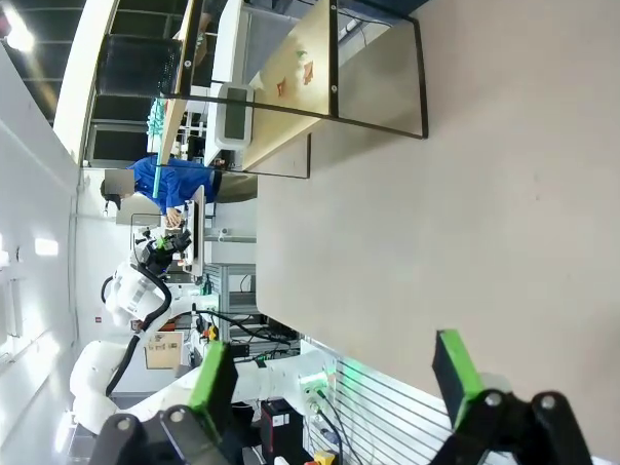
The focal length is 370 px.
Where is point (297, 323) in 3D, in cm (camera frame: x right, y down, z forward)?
(-3.2, 22.8, 90.4)

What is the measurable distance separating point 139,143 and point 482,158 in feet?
18.52

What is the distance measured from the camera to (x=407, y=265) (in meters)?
0.53

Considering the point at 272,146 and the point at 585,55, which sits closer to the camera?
the point at 585,55

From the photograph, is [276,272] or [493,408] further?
[276,272]

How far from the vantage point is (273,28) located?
295.2cm

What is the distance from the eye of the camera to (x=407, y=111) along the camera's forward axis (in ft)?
1.77

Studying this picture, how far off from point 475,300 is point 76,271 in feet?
18.78

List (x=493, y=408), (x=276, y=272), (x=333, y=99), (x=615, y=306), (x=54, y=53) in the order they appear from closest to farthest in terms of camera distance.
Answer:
(x=493, y=408) → (x=615, y=306) → (x=333, y=99) → (x=276, y=272) → (x=54, y=53)

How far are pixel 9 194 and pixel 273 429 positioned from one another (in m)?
3.05

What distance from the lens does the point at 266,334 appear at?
2.77 m

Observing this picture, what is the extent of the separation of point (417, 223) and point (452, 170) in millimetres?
98

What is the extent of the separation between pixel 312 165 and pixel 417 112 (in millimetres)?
362

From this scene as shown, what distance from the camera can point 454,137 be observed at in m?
0.45

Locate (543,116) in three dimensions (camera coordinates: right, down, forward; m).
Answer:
(0.248, -0.125, 0.324)

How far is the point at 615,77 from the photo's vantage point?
239 mm

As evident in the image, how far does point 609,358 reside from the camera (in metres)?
0.24

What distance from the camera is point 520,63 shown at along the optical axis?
34.4cm

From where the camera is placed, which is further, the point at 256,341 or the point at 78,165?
the point at 78,165

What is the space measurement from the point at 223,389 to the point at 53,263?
4.99 metres

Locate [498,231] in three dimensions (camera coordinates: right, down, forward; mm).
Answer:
(215, -2, 385)

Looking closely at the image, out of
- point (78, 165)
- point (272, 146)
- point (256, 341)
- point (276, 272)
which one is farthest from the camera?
point (78, 165)

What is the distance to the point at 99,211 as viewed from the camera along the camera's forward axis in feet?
15.93
